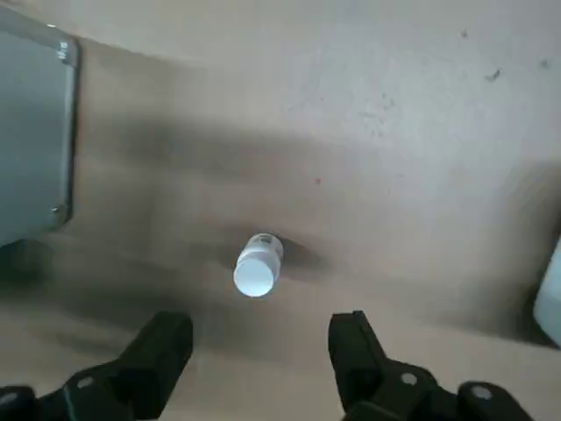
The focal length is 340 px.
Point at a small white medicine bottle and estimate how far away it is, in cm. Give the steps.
Position in the image: (258, 264)
Endpoints: (239, 255), (279, 275)
Size in the image = √((279 - 239)² + (275 - 255)²) = 45 px
Real size ≈ 3.2 cm
Depth = focal length × real size / size in the image = 340 × 3.2 / 45 = 24.2 cm
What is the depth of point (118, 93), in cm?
27.7
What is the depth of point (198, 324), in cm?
32.6
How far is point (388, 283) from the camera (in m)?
0.299
